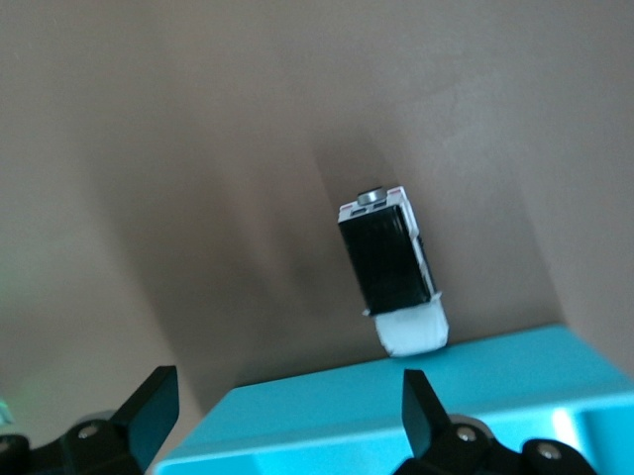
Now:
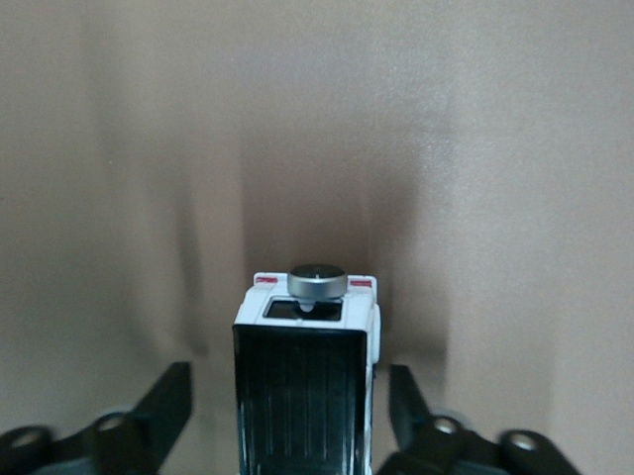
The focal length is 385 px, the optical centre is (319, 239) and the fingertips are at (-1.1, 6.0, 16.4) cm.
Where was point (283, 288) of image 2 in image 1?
[356, 205]
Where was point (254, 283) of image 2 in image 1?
[340, 210]
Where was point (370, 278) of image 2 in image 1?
[399, 188]
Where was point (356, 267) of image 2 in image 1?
[391, 186]
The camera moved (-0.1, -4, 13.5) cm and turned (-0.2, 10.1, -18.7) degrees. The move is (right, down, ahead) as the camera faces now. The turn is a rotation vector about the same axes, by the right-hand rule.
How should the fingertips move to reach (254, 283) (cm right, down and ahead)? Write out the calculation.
Same point in image 1: (340, 210)
Lens distortion: small
Without the rotation = (340, 210) rotated by (0.2, -10.1, 18.7) degrees = (282, 206)
Shift in y = 206 - 283 = -77 px
Pixels from centre = 206 - 239 = -33 px
Depth = (focal length * move down - pixels from centre * move ahead) / shift = (385 * (-4) - (-33) * 13.5) / (-77) = (-1540 - (-445.5)) / (-77) = -1094.5 / (-77) = 14.2 cm
Right of the camera = (x - centre x) * depth / focal length = (254 - 319) * 14.2 / 385 = -2.4 cm
Down from the camera = (y - centre y) * depth / focal length = (283 - 239) * 14.2 / 385 = 1.6 cm
Offset = (right, down, depth) - fingertips = (-2.4, 1.6, 14.2) - (-1.1, 6.0, 16.4) = (-1.3, -4.4, -2.2) cm
Would the fingertips close on that exact spot? no
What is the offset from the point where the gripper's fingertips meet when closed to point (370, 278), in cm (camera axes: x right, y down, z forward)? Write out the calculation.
Same point in image 1: (399, 188)
Lens distortion: small
Without the rotation = (399, 188) rotated by (0.2, -10.1, 18.7) degrees = (343, 205)
Shift in y = 205 - 278 = -73 px
Pixels from centre = 205 - 239 = -34 px
Depth = (focal length * move down - pixels from centre * move ahead) / shift = (385 * (-4) - (-34) * 13.5) / (-73) = (-1540 - (-459)) / (-73) = -1081 / (-73) = 14.8 cm
Right of the camera = (x - centre x) * depth / focal length = (370 - 319) * 14.8 / 385 = 2.0 cm
Down from the camera = (y - centre y) * depth / focal length = (278 - 239) * 14.8 / 385 = 1.5 cm
Offset = (right, down, depth) - fingertips = (2.0, 1.5, 14.8) - (-1.1, 6.0, 16.4) = (3.1, -4.5, -1.6) cm
Would the fingertips close on that exact spot? no
